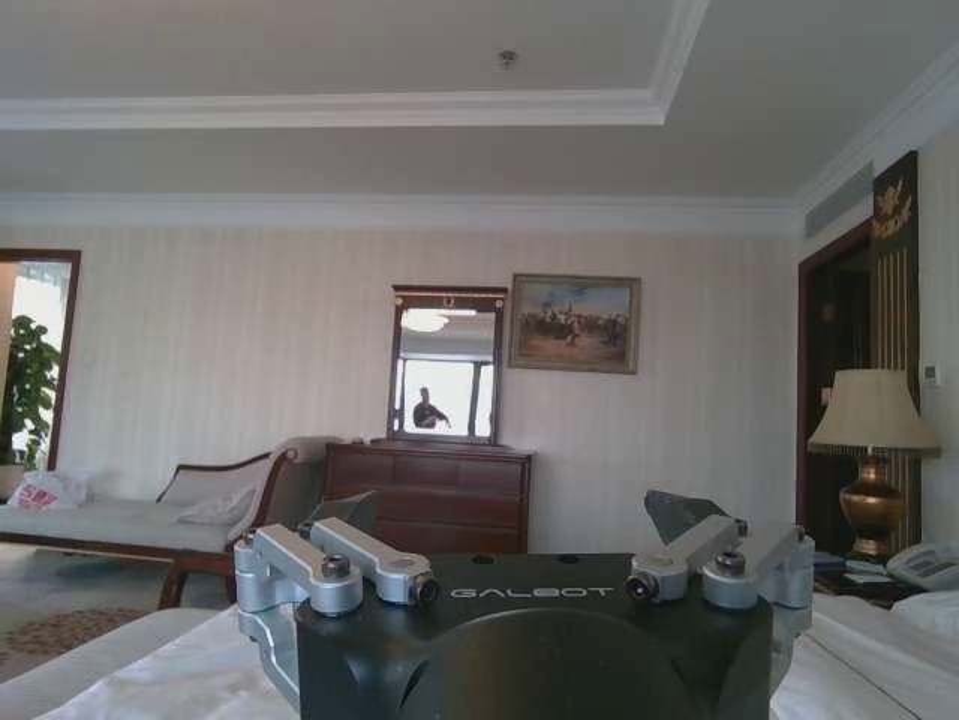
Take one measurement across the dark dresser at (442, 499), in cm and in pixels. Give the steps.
Physical span ≈ 115.4 cm
Opposite edges: (322, 492), (527, 504)
Span in the image = √((527 − 322)² + (504 − 492)²) = 205 px
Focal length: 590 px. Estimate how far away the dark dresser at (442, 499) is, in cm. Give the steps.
Distance from the camera = focal length × physical span / span in the image = 590 × 115.4 / 205 = 332.1 cm
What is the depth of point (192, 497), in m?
3.79
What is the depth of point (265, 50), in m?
2.58
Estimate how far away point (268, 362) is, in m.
3.96
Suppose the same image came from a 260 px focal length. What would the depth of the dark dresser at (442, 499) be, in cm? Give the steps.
Distance from the camera = focal length × physical span / span in the image = 260 × 115.4 / 205 = 146.4 cm
